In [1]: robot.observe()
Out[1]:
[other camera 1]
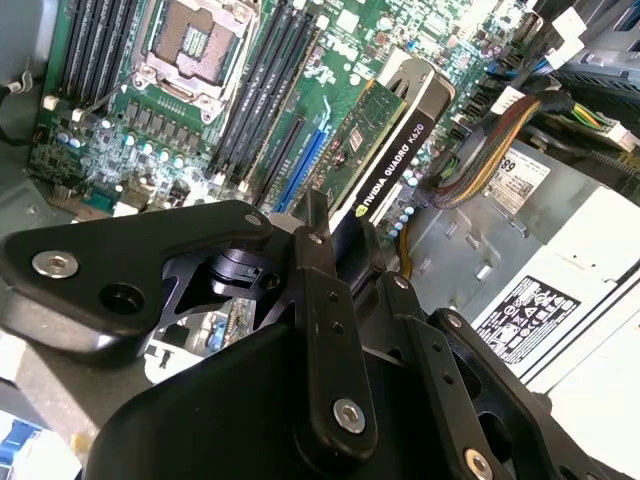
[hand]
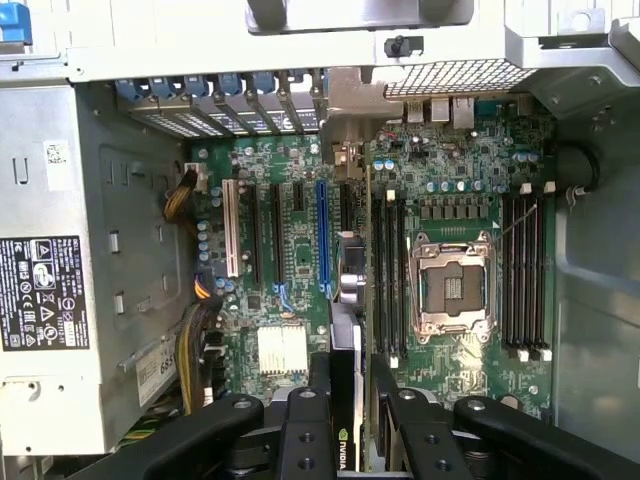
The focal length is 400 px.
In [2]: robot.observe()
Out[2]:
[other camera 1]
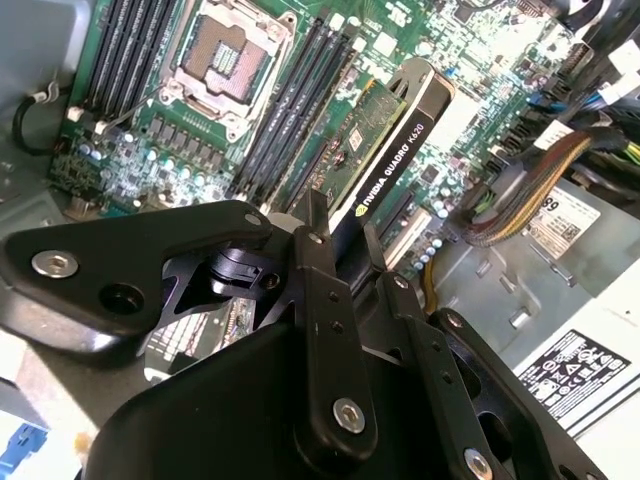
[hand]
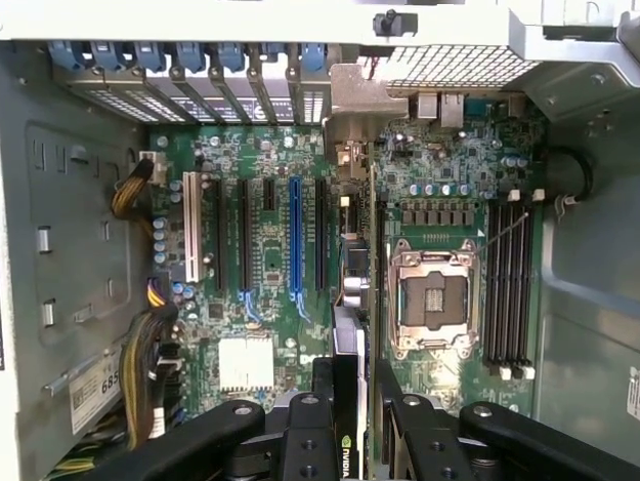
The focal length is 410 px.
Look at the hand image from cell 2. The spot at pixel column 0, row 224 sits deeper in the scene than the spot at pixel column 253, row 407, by 74 mm.
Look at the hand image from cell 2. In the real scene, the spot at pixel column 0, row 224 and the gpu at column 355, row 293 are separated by 162 mm, point to point.
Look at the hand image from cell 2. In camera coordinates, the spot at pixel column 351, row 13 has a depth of 172 mm.
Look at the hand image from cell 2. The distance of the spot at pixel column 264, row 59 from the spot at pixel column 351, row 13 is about 59 mm.
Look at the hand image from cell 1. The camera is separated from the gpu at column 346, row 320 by 158 mm.
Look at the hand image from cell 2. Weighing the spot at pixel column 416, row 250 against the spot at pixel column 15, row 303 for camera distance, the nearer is the spot at pixel column 15, row 303.
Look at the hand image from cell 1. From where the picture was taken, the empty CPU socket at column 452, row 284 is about 354 mm away.
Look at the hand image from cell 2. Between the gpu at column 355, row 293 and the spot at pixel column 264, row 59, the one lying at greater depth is the spot at pixel column 264, row 59.
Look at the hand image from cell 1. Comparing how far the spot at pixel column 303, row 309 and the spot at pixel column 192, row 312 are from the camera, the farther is the spot at pixel column 303, row 309.
